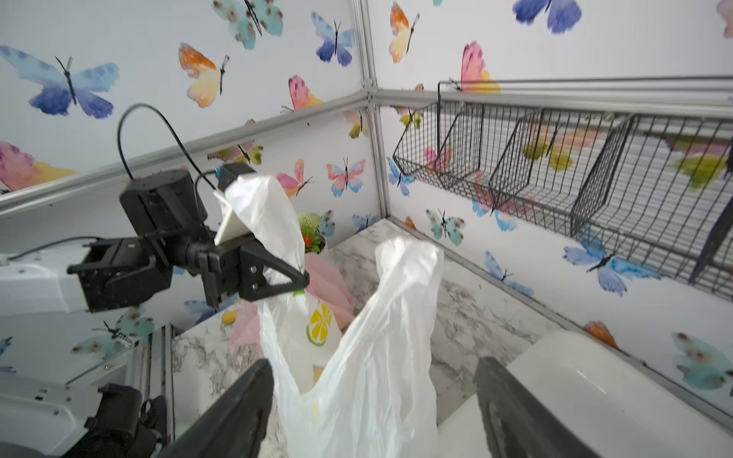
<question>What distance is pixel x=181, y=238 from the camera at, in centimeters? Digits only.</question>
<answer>29.1</answer>
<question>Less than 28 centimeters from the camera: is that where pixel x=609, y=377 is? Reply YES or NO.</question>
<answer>NO.</answer>
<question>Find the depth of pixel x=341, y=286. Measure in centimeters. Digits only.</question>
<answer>61.2</answer>
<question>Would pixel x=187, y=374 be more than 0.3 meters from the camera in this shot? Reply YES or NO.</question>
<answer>YES.</answer>
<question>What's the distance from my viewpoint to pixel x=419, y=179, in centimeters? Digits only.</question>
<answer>74.8</answer>
